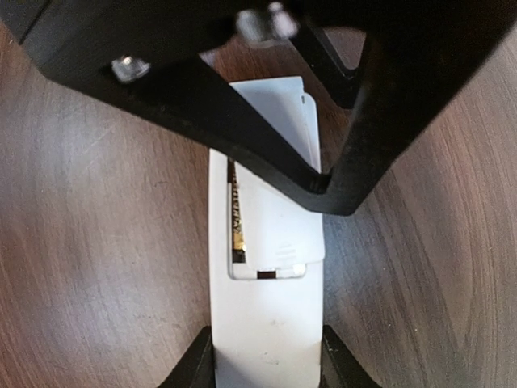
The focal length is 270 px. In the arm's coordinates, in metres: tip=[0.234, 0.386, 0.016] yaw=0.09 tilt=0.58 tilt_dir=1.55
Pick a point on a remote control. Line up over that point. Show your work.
Remote control: pixel (267, 339)
Spot straight below the gripper: (267, 339)
Gap right in the picture ≈ -0.001 m
Gap up in the picture ≈ 0.007 m
Picture right, in the arm's axes = (cos(yaw), sin(yaw)) = (cos(0.09), sin(0.09)) = (0.996, 0.090)
Picture up, in the arm's axes = (-sin(yaw), cos(yaw)) = (-0.090, 0.996)
Move = gap right × picture right + gap up × picture up = -0.001 × (0.996, 0.090) + 0.007 × (-0.090, 0.996) = (-0.002, 0.007) m
Goal = tip + move = (0.234, 0.386) + (-0.002, 0.007) = (0.232, 0.393) m
Length of the move = √((-0.002)² + 0.007²) = 0.007 m
Already lined up (within 0.02 m)? 0.007 < 0.02, so yes
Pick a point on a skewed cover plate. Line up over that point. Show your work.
Skewed cover plate: pixel (283, 230)
Spot straight below the gripper: (267, 339)
Gap right in the picture ≈ 0.004 m
Gap up in the picture ≈ 0.041 m
Picture right, in the arm's axes = (cos(yaw), sin(yaw)) = (cos(0.09), sin(0.09)) = (0.996, 0.090)
Picture up, in the arm's axes = (-sin(yaw), cos(yaw)) = (-0.090, 0.996)
Move = gap right × picture right + gap up × picture up = 0.004 × (0.996, 0.090) + 0.041 × (-0.090, 0.996) = (0.000, 0.041) m
Goal = tip + move = (0.234, 0.386) + (0.000, 0.041) = (0.234, 0.427) m
Length of the move = √(0.000² + 0.041²) = 0.041 m
Already lined up (within 0.02 m)? 0.041 ≥ 0.02, so no
